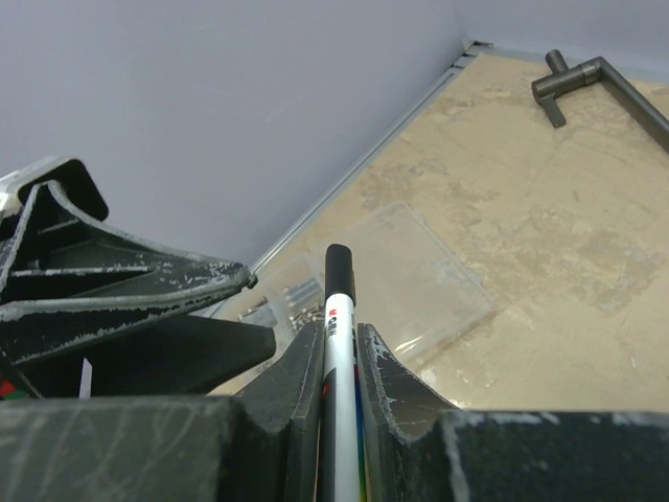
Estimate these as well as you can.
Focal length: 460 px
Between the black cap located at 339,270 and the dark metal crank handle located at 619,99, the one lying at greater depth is the dark metal crank handle.
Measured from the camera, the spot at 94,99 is 19.7 in away.
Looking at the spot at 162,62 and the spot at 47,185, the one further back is the spot at 162,62.
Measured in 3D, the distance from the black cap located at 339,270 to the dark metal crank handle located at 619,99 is 20.9 in.
